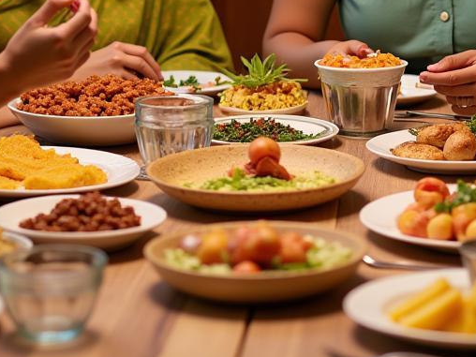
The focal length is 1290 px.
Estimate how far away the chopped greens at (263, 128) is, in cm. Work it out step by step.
Edge pixels: (211, 137), (315, 136)
True span ≈ 14.4 cm
Apparent span = √((315 − 211)² + (137 − 136)²) = 104 px
Depth = focal length × true span ÷ apparent span = 1290 × 14.4 ÷ 104 = 178.6 cm
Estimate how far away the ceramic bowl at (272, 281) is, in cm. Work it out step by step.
Edge pixels: (145, 257), (363, 257)
True span ≈ 19.6 cm
Apparent span = 363 − 145 = 218 px
Depth = focal length × true span ÷ apparent span = 1290 × 19.6 ÷ 218 = 116.0 cm
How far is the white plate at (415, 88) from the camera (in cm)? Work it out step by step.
Edge pixels: (397, 95), (438, 95)
True span ≈ 6.4 cm
Apparent span = 438 − 397 = 41 px
Depth = focal length × true span ÷ apparent span = 1290 × 6.4 ÷ 41 = 201.4 cm
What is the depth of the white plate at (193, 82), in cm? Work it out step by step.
Edge pixels: (162, 79), (230, 85)
True span ≈ 11.5 cm
Apparent span = √((230 − 162)² + (85 − 79)²) = 68 px
Depth = focal length × true span ÷ apparent span = 1290 × 11.5 ÷ 68 = 218.2 cm
